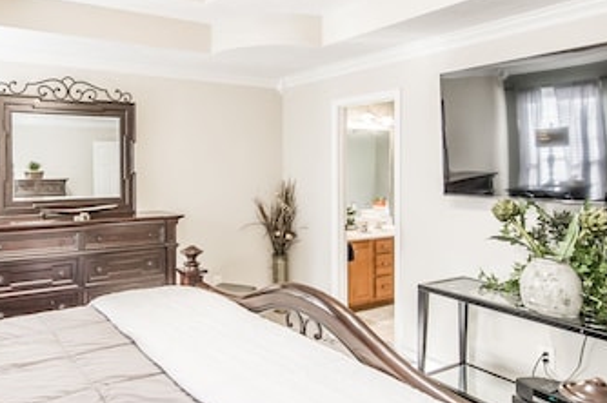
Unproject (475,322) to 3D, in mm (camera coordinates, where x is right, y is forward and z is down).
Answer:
(1042, 3508, 759)

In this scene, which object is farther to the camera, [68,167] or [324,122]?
[324,122]

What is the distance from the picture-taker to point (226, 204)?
4450 mm

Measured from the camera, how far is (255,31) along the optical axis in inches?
137

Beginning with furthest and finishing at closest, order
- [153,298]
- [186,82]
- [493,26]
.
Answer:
[186,82] → [493,26] → [153,298]

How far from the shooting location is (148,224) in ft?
11.6

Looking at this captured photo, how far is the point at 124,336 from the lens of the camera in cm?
185

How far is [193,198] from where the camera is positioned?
4.23 m

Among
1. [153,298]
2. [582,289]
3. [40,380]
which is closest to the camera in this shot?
[40,380]

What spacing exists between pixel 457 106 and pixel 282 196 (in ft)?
6.25

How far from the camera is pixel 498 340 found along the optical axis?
3.40 metres

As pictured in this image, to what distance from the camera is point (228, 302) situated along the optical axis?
2.23 m

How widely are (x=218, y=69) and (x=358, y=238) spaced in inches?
82.4

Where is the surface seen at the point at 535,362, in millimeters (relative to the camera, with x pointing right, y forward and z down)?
(1273, 3234, 909)

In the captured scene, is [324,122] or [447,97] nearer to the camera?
[447,97]

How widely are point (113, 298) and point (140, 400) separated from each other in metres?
0.99

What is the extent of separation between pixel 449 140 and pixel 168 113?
217cm

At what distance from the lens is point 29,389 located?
1.35m

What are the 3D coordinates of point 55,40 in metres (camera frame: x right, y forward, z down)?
(-1.66, 3.01, -1.07)

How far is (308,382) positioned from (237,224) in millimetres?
3158

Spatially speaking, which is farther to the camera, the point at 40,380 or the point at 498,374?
the point at 498,374

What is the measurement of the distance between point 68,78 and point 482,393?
341 cm

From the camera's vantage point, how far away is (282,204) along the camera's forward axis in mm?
4713
